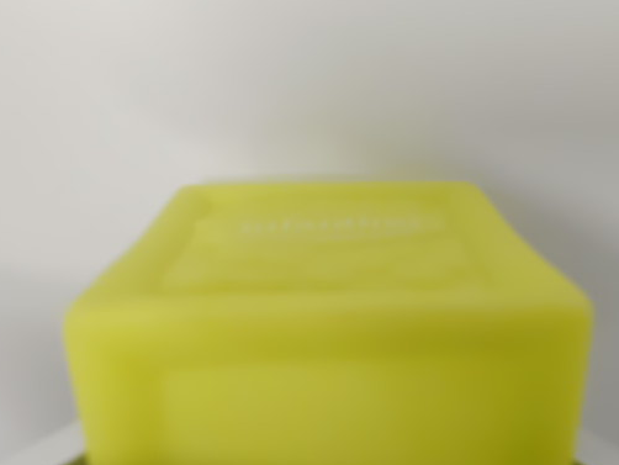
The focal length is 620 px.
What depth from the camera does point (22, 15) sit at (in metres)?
0.114

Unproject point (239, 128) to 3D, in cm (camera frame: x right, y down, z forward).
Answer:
(-1.3, -2.0, 11.9)

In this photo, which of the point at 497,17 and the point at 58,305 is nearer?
the point at 497,17

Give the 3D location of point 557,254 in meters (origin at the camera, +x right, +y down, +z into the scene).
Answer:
(0.050, 0.004, 0.124)

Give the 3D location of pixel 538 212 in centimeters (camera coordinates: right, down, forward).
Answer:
(4.5, -0.4, 12.2)

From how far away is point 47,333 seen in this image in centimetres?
13.3

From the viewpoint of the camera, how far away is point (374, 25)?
0.368 feet

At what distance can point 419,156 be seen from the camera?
4.69 inches

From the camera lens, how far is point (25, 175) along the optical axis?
0.123m

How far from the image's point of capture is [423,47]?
0.371 ft

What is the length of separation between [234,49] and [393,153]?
3.5 cm

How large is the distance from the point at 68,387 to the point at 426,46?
0.102 metres

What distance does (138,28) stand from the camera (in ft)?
0.375

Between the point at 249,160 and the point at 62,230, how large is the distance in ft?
0.131

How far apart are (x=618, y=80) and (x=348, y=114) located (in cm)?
5.0

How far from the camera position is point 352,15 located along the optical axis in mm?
112

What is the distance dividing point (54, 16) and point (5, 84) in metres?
0.016

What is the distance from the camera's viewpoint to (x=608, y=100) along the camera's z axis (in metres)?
0.115
